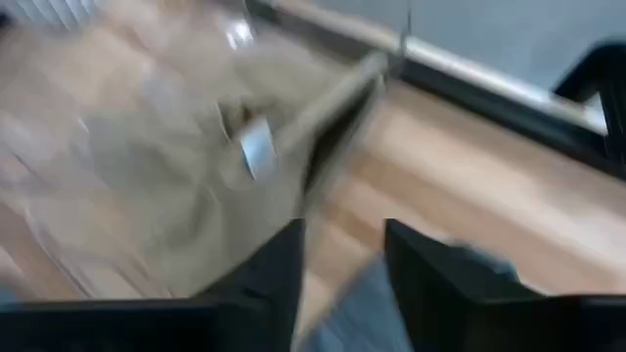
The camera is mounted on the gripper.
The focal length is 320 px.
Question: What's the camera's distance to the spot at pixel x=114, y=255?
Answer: 31.1 cm

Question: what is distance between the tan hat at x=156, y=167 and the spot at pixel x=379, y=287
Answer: 25.0 cm

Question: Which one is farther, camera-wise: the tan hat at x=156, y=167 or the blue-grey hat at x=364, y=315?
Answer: The tan hat

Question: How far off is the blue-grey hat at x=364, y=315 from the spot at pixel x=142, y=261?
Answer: 21.7 cm

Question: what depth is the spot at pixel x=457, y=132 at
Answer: 26.7 cm

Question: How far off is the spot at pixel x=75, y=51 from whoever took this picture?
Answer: 40.8 cm

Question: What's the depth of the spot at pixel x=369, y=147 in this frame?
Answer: 28.2 cm

